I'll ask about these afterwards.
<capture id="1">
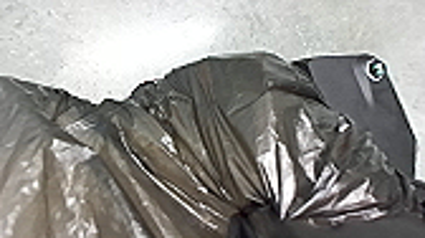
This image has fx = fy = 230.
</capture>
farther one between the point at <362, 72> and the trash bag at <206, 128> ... The point at <362, 72>
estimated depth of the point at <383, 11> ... 1042 mm
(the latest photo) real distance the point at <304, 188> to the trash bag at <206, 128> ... 63 mm
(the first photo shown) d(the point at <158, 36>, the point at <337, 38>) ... 734 mm
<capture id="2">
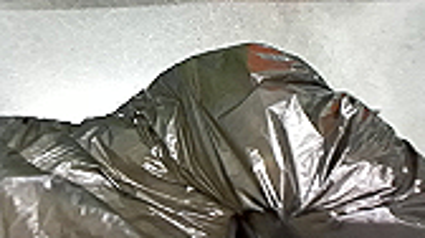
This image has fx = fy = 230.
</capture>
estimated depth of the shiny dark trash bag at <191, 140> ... 131 mm
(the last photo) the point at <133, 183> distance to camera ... 132 mm
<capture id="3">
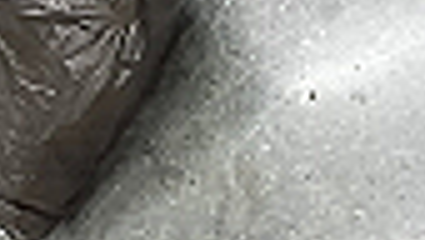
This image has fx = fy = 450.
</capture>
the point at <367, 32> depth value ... 379 mm
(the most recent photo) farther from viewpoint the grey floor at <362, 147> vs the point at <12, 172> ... The point at <12, 172>
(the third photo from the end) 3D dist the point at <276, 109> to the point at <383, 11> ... 1271 mm
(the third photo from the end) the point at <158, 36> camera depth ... 778 mm
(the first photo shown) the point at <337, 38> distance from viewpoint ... 961 mm
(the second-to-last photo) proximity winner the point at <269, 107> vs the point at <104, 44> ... The point at <269, 107>
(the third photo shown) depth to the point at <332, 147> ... 376 mm
